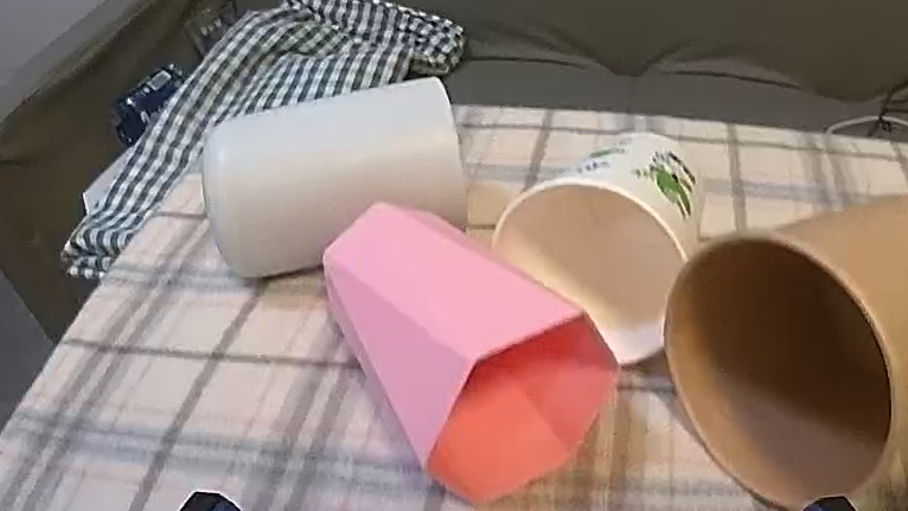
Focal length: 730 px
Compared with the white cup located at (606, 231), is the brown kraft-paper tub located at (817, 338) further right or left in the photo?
right
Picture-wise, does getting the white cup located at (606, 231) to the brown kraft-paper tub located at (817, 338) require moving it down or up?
down
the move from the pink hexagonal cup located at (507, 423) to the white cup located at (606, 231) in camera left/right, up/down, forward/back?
right by 33 mm, up by 65 mm, forward by 1 mm
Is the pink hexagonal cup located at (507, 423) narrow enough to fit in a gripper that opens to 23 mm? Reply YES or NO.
NO
